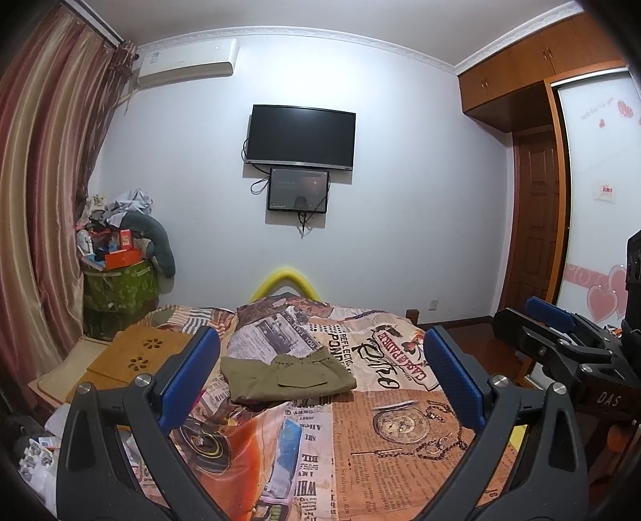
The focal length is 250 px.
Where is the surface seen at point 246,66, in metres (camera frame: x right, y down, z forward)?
(-0.583, -1.486, 1.425)

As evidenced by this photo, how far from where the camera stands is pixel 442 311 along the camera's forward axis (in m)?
2.076

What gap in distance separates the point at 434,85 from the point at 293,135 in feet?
4.661

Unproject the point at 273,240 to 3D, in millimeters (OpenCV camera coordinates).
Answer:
(-342, -121, 1716)

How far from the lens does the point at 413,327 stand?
88.1cm

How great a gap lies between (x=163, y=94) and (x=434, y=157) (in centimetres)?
231.9

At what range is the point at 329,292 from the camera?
1.851 meters

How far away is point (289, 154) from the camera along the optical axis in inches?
61.03

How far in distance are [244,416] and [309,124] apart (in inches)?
66.09

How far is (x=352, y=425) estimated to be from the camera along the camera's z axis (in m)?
0.438

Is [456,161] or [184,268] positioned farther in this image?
[456,161]

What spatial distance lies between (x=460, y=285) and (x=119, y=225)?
2.848 meters

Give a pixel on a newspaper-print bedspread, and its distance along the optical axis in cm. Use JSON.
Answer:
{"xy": [401, 440], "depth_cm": 38.2}

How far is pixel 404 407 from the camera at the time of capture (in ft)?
1.661

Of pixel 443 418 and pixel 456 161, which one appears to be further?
pixel 456 161

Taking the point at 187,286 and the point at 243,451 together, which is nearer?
the point at 243,451

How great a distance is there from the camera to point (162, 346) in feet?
2.334

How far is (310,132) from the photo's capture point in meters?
1.543
